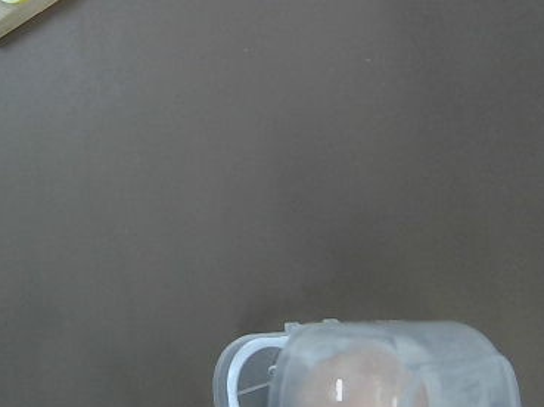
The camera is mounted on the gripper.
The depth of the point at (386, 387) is 0.24 m.
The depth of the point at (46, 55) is 0.45 m.
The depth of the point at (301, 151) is 0.33 m.
